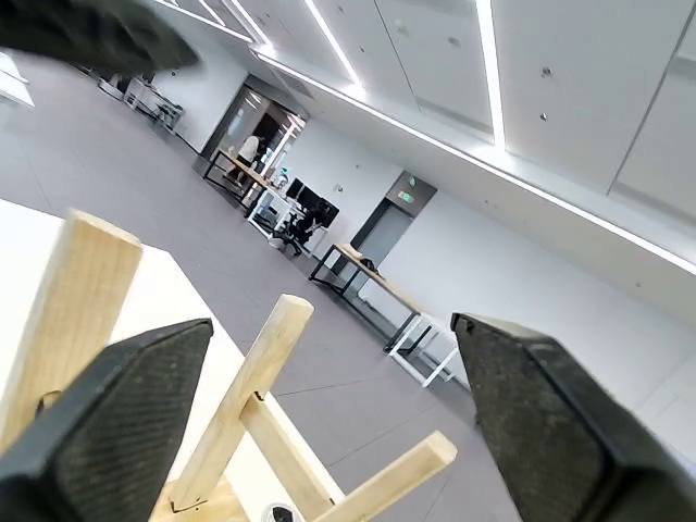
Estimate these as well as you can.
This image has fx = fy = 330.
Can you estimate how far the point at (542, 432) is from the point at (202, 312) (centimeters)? about 62.4 centimeters
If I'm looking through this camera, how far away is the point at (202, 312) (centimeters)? about 61.1 centimeters
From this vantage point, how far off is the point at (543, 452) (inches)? about 2.4 inches
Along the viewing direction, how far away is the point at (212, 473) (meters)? about 0.283 meters
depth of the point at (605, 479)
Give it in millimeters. about 48 millimeters
